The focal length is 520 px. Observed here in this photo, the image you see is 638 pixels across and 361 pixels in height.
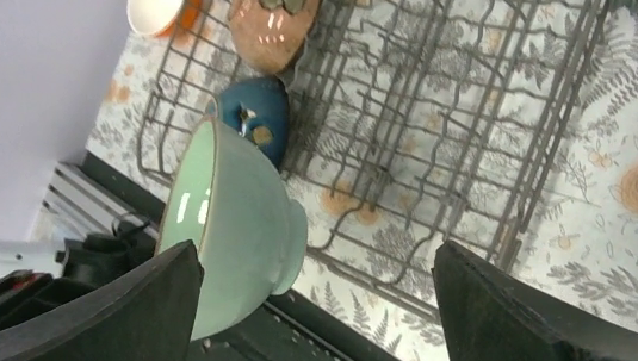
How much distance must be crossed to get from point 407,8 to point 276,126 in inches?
7.57

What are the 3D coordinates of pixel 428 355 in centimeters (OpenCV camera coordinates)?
(10.4, 16.6, 48.5)

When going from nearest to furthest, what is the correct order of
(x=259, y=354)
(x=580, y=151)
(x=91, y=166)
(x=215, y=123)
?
(x=215, y=123), (x=580, y=151), (x=259, y=354), (x=91, y=166)

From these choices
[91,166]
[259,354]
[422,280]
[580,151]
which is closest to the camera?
[580,151]

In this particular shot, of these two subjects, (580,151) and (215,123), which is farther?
(580,151)

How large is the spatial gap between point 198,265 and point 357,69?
1.526 feet

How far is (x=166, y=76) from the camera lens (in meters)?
0.75

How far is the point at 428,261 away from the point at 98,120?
1.920 feet

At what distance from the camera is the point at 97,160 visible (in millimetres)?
820

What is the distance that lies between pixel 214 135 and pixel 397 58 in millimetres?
351

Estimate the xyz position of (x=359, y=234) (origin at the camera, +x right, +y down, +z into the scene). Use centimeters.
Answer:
(4.3, 5.7, 54.4)

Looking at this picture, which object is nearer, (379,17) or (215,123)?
(215,123)

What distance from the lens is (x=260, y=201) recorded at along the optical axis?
0.24 m

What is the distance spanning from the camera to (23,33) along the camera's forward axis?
2.442 feet

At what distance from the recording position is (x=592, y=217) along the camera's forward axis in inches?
16.98

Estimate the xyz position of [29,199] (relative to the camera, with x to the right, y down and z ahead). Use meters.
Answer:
(-0.478, 0.032, 0.845)

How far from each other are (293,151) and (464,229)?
219 millimetres

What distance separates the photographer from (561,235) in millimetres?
442

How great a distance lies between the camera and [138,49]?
2.595 feet

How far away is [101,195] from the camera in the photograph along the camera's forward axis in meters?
0.78

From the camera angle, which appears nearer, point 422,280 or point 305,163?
point 422,280

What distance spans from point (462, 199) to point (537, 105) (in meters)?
0.11

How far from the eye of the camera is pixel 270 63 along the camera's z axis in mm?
556
